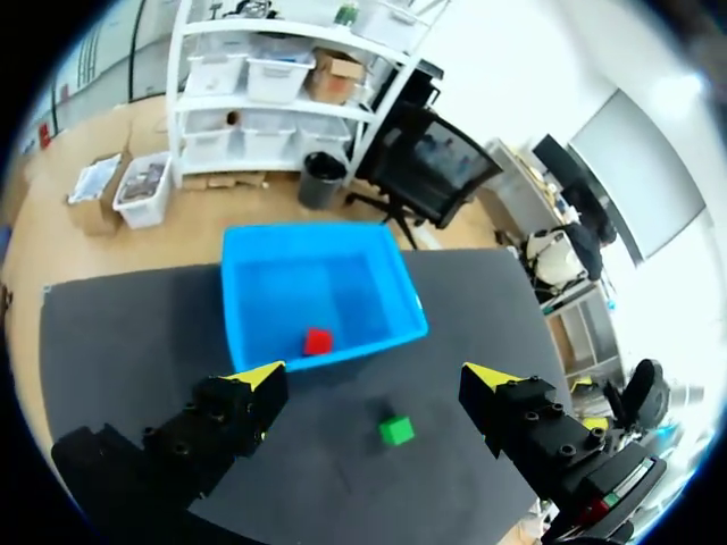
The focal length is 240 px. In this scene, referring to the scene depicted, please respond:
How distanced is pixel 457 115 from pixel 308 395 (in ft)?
7.695

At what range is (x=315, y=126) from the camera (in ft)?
3.970

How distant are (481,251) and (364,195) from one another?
3.431 ft

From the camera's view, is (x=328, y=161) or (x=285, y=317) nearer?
(x=285, y=317)

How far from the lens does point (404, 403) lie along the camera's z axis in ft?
1.003

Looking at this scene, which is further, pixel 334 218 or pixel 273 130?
pixel 334 218

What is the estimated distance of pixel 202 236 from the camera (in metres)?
0.983

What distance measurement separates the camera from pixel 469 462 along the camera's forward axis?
0.955 ft

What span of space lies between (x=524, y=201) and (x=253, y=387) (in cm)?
329.0

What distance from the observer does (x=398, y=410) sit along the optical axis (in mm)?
296

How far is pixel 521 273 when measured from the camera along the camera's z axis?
64.5 centimetres

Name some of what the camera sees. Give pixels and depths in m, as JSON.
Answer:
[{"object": "red cube", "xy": [319, 342], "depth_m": 0.269}]

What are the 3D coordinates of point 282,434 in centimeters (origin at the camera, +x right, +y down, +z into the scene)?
(-10.6, 18.1, 22.0)

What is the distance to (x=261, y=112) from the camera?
996 mm

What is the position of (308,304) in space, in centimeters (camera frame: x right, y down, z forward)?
(-8.8, 3.6, 31.5)

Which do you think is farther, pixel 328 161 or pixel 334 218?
pixel 334 218

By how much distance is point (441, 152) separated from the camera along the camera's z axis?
2.935ft

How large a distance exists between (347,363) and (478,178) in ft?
3.128
